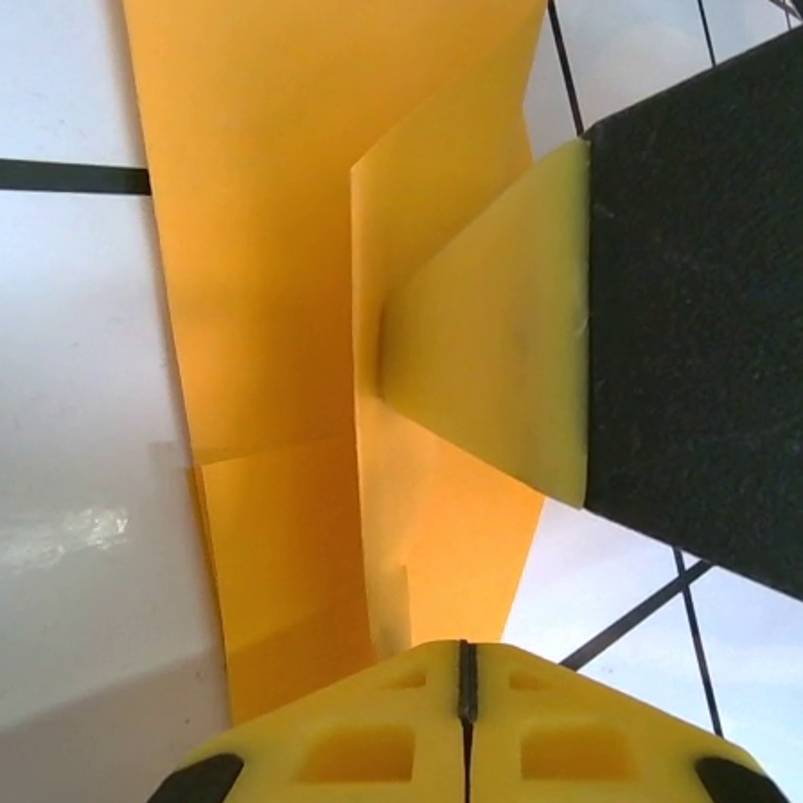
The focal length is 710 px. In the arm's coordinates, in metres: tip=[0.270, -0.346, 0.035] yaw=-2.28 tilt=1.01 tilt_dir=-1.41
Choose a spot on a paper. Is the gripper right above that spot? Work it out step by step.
Paper: at (264, 254)
Spot straight below the gripper: (349, 664)
Gap right in the image ~ -0.021 m
Gap up in the image ~ 0.063 m
Image right, in the arm's axes = (cos(yaw), sin(yaw)) = (cos(-2.28), sin(-2.28)) = (-0.651, -0.759)
Image up, in the arm's axes = (-sin(yaw), cos(yaw)) = (0.759, -0.651)
Move = gap right * image right + gap up * image up = -0.021 * (-0.651, -0.759) + 0.063 * (0.759, -0.651) = (0.061, -0.025) m
Target = tip + move = (0.270, -0.346) + (0.061, -0.025) = (0.331, -0.371) m
Distance to move = sqrt(0.061**2 + (-0.025)**2) = 0.066 m
Lined up (within 0.02 m)? 0.066 >= 0.02, so no
